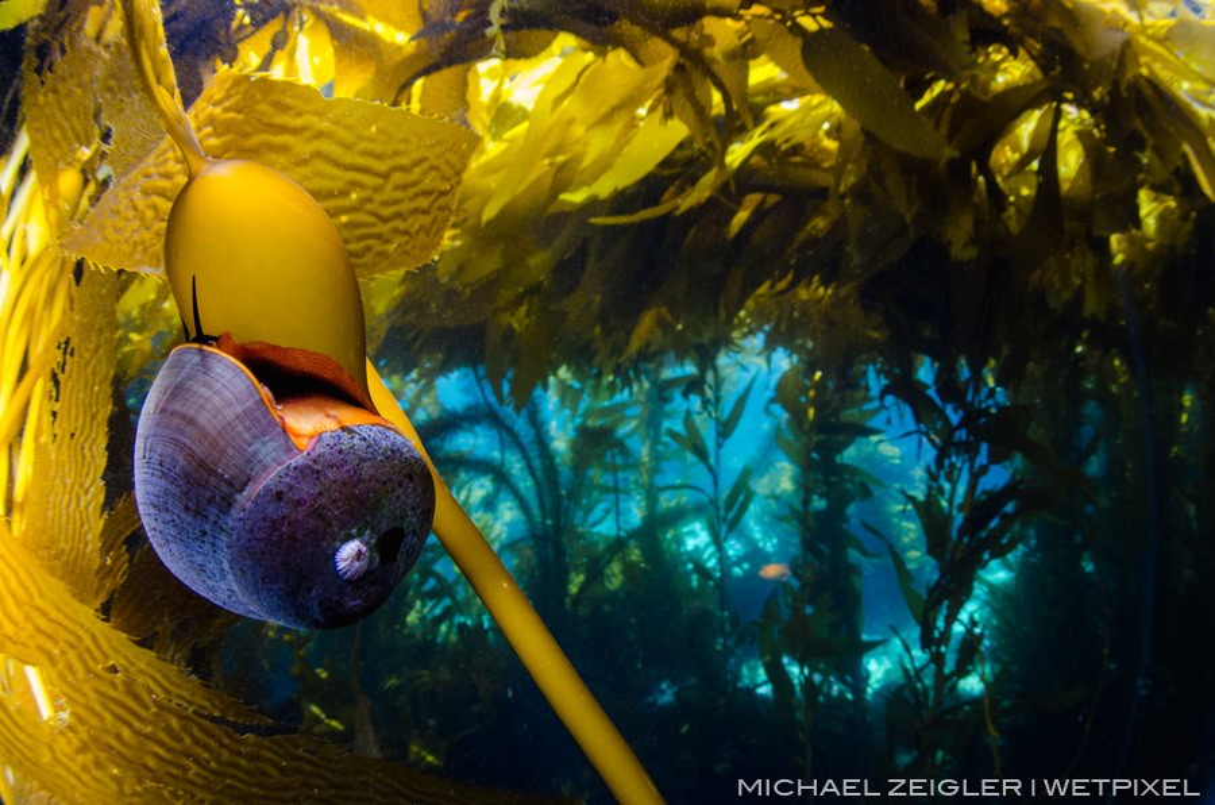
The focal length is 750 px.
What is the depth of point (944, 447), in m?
0.217
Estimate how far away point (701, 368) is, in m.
0.214
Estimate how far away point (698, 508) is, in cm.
21.7
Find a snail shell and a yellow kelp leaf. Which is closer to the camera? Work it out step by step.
Snail shell: pixel (276, 496), depth ~ 11.3 cm
Yellow kelp leaf: pixel (309, 149), depth ~ 18.1 cm
Comparison: 11.3 < 18.1
Closer to the camera: snail shell
